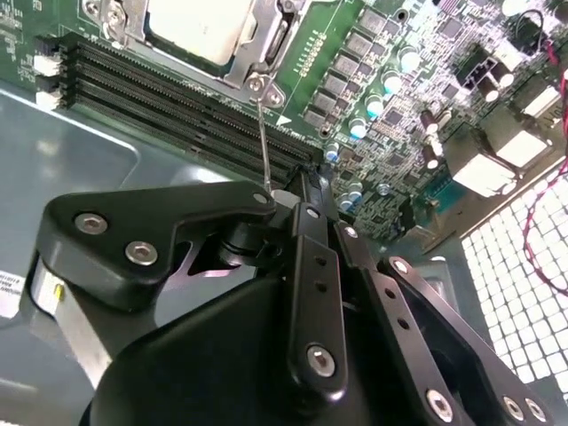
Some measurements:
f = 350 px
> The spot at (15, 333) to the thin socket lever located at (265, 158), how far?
approximately 13.8 centimetres
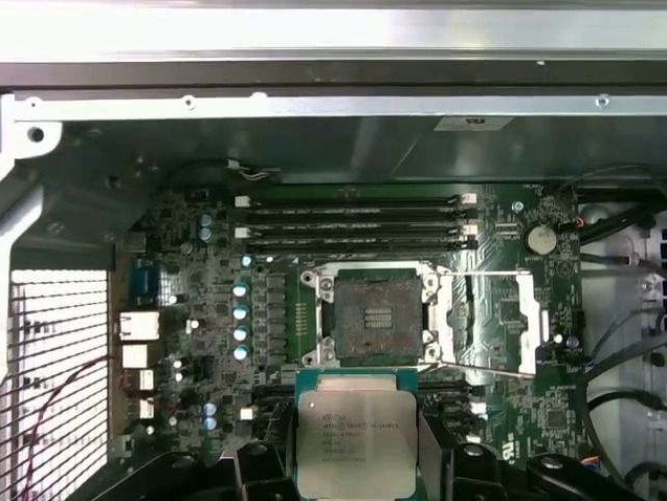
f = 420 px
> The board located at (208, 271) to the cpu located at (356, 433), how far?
approximately 17.1 centimetres
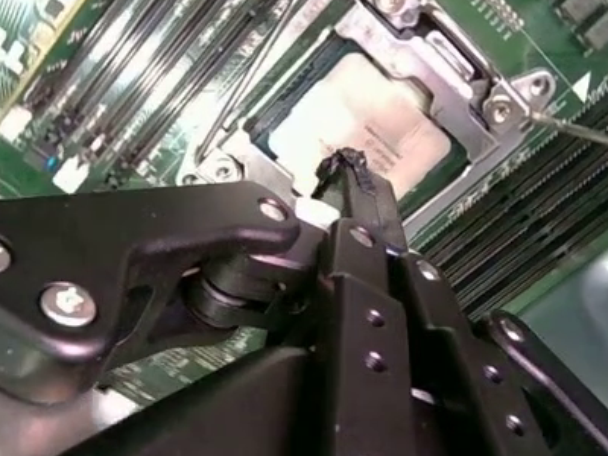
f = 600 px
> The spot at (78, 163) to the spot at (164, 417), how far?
approximately 12.4 centimetres
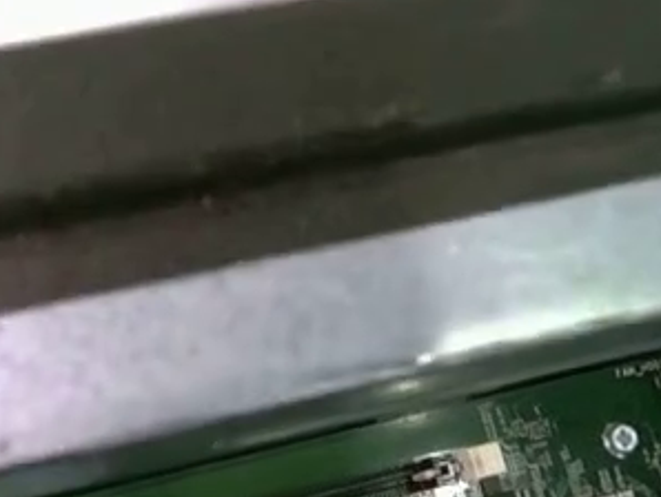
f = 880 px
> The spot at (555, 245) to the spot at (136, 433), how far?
approximately 2.1 centimetres
